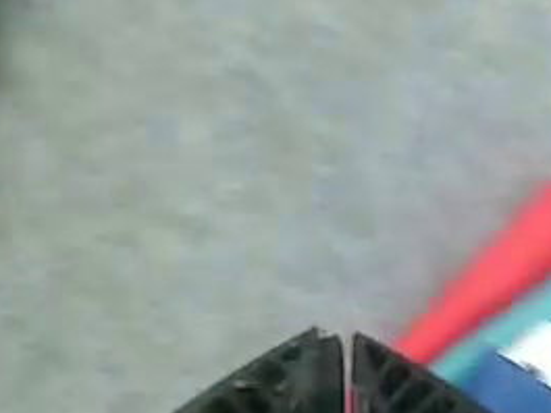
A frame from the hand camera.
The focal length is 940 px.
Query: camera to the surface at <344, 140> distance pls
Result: Depth: 0.310 meters.
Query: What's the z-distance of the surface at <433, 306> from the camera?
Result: It's 0.313 meters away.
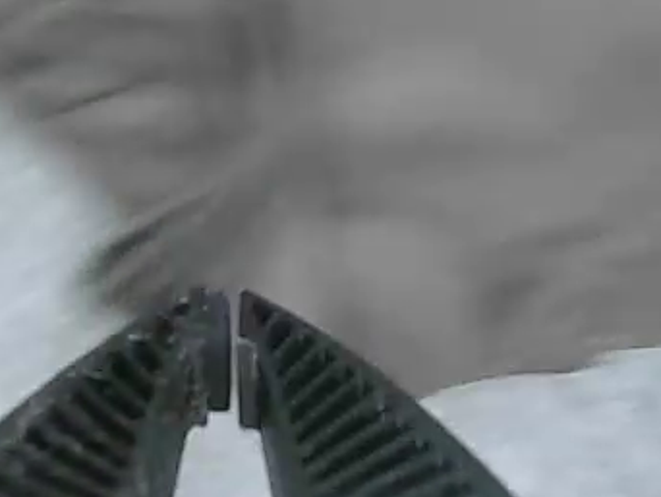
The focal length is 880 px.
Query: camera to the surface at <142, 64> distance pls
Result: Depth: 0.193 meters.
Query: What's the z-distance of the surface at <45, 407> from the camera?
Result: It's 0.103 meters away.
